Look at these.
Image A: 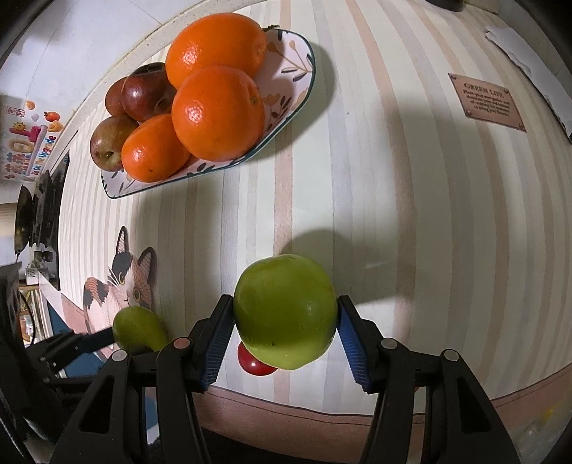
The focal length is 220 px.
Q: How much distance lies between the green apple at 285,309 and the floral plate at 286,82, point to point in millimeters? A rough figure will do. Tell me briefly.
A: It's about 162 mm.
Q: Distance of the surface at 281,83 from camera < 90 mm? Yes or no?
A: no
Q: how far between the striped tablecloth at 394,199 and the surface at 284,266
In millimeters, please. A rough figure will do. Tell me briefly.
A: It's about 85 mm.
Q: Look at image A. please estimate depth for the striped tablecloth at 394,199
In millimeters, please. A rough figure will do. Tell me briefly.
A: It's 130 mm away.
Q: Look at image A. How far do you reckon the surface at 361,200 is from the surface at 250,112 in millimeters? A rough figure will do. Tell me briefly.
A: approx 86 mm
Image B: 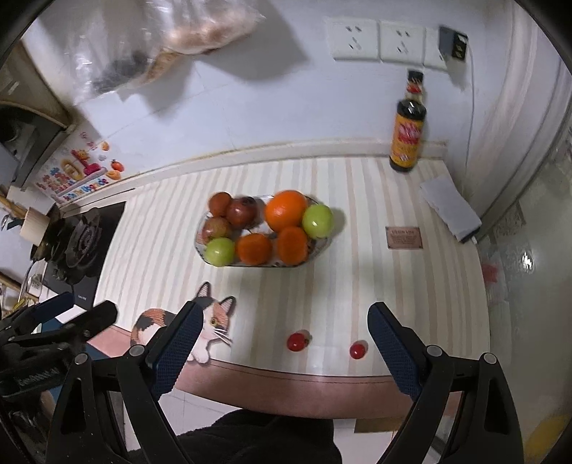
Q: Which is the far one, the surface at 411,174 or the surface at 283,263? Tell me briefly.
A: The surface at 411,174 is deeper.
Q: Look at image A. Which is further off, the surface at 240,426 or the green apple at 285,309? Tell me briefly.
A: The surface at 240,426 is further away.
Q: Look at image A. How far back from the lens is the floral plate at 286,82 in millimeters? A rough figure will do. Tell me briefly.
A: Depth: 148 mm.
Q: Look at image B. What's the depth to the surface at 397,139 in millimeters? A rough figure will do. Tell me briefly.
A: Around 405 mm.
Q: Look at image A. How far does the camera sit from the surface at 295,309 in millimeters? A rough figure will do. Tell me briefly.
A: Approximately 89 mm.
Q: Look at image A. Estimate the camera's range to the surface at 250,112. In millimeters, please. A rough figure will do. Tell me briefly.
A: Maybe 111 mm.
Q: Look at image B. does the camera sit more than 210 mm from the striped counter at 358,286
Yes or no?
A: yes
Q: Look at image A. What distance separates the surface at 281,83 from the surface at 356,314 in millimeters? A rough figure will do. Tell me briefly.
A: That's roughly 170 mm.
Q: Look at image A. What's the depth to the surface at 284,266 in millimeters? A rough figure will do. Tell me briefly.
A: Approximately 99 mm.
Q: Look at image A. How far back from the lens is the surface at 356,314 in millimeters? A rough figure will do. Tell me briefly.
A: Approximately 91 mm.
